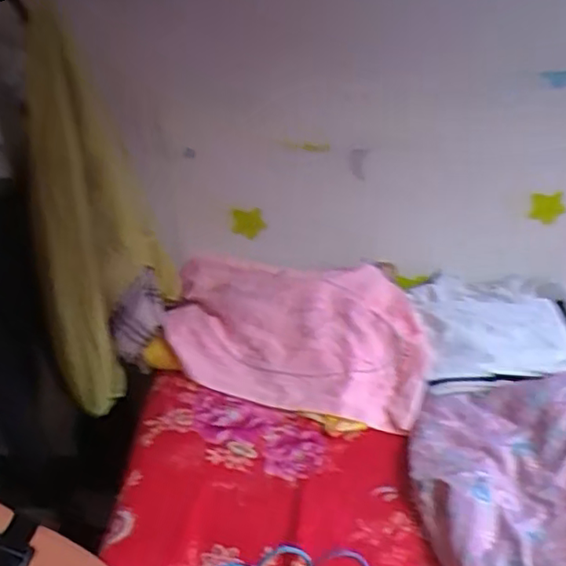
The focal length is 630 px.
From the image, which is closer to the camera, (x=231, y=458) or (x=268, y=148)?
(x=231, y=458)

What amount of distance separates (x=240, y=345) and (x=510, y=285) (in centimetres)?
65.1

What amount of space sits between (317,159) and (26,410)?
855mm

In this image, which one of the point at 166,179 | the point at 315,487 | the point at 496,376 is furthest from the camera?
the point at 166,179

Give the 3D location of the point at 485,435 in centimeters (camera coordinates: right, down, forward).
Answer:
(36.4, 27.4, 112.9)

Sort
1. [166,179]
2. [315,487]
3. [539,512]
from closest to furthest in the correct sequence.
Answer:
1. [539,512]
2. [315,487]
3. [166,179]

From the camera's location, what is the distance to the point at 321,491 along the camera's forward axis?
3.597ft

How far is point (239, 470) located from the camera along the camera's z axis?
3.742 feet

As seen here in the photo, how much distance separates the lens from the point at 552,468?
1.051 metres

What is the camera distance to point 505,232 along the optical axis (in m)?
1.522

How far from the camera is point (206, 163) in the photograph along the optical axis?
67.02 inches

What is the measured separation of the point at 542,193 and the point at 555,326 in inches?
12.25

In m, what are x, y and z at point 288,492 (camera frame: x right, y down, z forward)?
(0.010, 0.366, 1.103)

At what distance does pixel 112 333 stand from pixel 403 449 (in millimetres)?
613

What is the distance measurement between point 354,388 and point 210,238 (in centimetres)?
47.1

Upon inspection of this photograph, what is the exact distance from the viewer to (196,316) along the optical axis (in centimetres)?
139.8

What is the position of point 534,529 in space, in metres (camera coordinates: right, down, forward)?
(0.389, 0.382, 0.972)

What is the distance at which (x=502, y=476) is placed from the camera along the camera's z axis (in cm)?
104.7

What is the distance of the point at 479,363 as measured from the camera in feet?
4.181

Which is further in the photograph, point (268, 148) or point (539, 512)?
point (268, 148)

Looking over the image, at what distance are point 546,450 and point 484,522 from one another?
195mm

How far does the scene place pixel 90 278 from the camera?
1232 millimetres

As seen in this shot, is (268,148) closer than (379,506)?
No
